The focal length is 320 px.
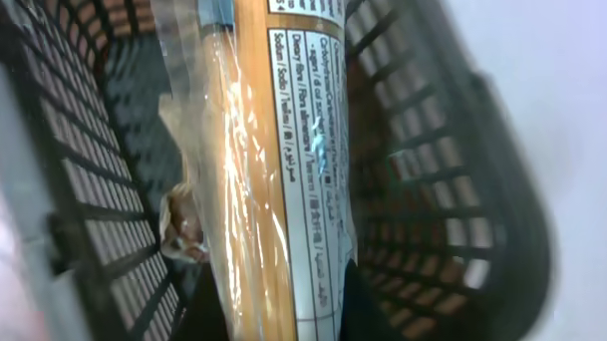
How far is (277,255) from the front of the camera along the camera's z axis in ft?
0.203

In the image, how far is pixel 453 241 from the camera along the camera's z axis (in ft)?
0.968

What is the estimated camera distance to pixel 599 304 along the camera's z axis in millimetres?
392

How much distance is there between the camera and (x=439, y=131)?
0.921ft

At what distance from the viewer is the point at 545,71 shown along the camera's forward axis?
0.347 metres

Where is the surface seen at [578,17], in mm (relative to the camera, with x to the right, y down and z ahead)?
(259, -144, 309)

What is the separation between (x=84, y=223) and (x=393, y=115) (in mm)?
266

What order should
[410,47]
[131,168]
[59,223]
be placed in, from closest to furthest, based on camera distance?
[59,223] < [410,47] < [131,168]

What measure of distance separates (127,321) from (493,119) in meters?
0.274

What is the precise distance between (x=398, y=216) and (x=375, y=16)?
20.4cm

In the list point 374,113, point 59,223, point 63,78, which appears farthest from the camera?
point 374,113

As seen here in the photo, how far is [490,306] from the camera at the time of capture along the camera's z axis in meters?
0.227

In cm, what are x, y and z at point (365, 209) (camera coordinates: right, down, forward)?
(7.6, 4.9, 40.3)

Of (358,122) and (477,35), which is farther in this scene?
(477,35)

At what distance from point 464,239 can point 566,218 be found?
196 mm

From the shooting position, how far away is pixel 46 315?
0.125 m

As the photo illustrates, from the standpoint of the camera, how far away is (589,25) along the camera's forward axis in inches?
11.99

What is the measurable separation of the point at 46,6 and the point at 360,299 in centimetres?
32.3

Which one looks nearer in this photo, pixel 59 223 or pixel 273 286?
pixel 273 286

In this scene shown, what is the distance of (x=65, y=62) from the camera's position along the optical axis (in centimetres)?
25.7

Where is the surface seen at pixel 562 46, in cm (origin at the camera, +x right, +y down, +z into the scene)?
(26.0, -12.5, 32.7)

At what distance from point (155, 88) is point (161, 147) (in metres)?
0.075
